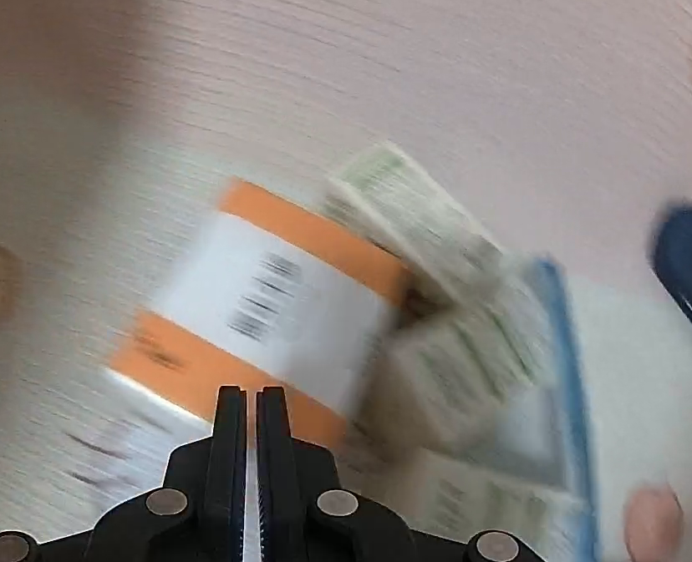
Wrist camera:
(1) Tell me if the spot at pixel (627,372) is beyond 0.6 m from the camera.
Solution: nope
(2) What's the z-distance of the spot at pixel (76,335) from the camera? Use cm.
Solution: 21.1 cm, roughly.
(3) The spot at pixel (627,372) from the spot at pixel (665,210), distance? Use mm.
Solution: It comes to 97 mm.
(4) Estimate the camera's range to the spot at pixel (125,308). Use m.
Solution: About 0.222 m.
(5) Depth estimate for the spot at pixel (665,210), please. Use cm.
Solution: Approximately 26.6 cm.
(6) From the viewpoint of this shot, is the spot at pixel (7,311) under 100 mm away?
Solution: nope
